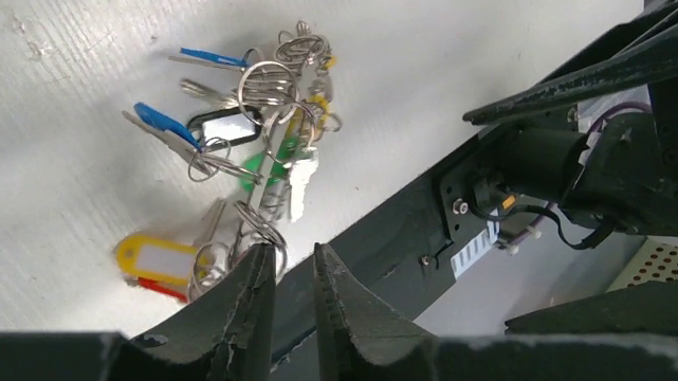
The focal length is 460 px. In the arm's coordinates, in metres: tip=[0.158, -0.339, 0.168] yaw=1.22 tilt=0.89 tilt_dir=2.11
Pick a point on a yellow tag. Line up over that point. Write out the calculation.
Yellow tag: at (153, 259)
Going straight down, the gripper lands at: (145, 185)
Error right in the picture: about -0.002 m
Error up in the picture: about -0.042 m
Picture right, in the arm's axes = (cos(yaw), sin(yaw)) = (cos(1.22), sin(1.22)) = (0.344, 0.939)
Picture up, in the arm's axes = (-sin(yaw), cos(yaw)) = (-0.939, 0.344)
Move = error right * picture right + error up * picture up = -0.002 * (0.344, 0.939) + (-0.042) * (-0.939, 0.344) = (0.039, -0.016) m
Goal = tip + move = (0.158, -0.339) + (0.039, -0.016) = (0.197, -0.355) m
Distance to move = sqrt(0.039^2 + (-0.016)^2) = 0.042 m
Lined up before the move (within 0.02 m)? 0.042 >= 0.02, so no
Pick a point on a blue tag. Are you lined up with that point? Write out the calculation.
Blue tag: at (153, 118)
Going straight down, the gripper lands at: (145, 185)
Error right in the picture: about 0.003 m
Error up in the picture: about 0.037 m
Picture right, in the arm's axes = (cos(yaw), sin(yaw)) = (cos(1.22), sin(1.22)) = (0.344, 0.939)
Picture up, in the arm's axes = (-sin(yaw), cos(yaw)) = (-0.939, 0.344)
Move = error right * picture right + error up * picture up = 0.003 * (0.344, 0.939) + 0.037 * (-0.939, 0.344) = (-0.034, 0.016) m
Goal = tip + move = (0.158, -0.339) + (-0.034, 0.016) = (0.124, -0.323) m
Distance to move = sqrt((-0.034)^2 + 0.016^2) = 0.038 m
Lined up (within 0.02 m)? 0.038 >= 0.02, so no
